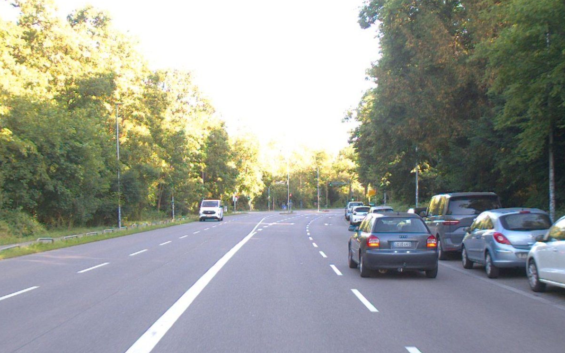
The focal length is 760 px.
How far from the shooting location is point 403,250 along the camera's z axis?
51.6 ft

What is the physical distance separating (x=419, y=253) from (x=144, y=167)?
45.6 metres

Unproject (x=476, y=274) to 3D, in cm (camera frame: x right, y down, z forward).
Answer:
(451, 218, 1767)

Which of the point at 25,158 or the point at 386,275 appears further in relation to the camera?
the point at 25,158

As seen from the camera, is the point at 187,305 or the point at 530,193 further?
the point at 530,193

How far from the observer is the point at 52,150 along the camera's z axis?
40202 mm

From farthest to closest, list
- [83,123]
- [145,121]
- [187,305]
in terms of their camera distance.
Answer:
[145,121]
[83,123]
[187,305]

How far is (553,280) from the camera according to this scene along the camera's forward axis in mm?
13396

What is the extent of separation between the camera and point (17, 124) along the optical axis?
133ft

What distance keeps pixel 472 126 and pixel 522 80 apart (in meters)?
5.00

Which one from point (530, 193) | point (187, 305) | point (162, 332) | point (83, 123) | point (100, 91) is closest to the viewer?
point (162, 332)

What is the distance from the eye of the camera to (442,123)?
34515 mm

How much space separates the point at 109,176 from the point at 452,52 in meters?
27.5

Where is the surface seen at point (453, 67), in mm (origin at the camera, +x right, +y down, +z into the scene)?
(7369, -4452, 33115)

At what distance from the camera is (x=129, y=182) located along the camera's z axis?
182ft

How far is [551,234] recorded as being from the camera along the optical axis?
13753 millimetres

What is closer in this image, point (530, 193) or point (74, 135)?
point (530, 193)

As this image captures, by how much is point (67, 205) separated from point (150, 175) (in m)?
15.2

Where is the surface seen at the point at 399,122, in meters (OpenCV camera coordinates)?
(6.14, -2.69, 40.37)

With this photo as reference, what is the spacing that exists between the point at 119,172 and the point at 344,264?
37.0 m

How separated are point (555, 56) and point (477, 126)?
21.7ft

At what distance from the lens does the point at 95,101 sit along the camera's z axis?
54.7 meters

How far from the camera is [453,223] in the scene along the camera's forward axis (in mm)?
21908
